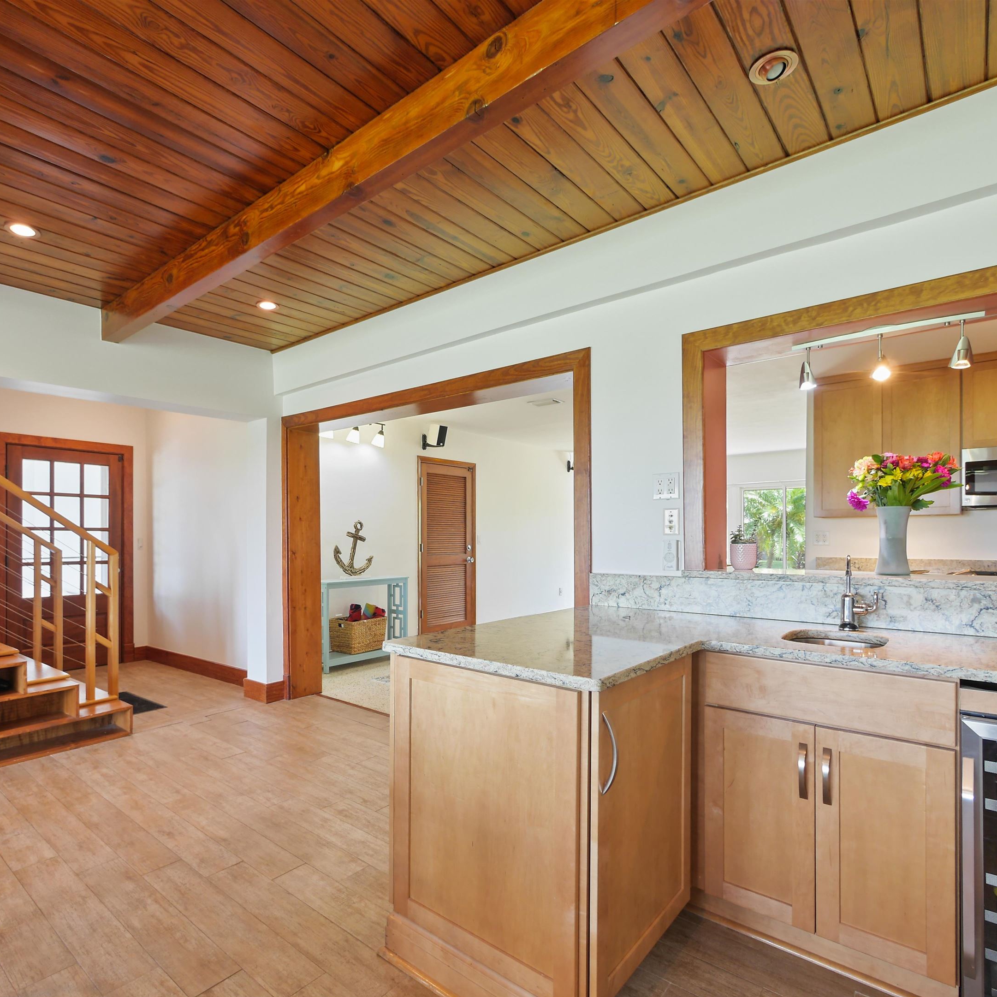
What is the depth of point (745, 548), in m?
2.305
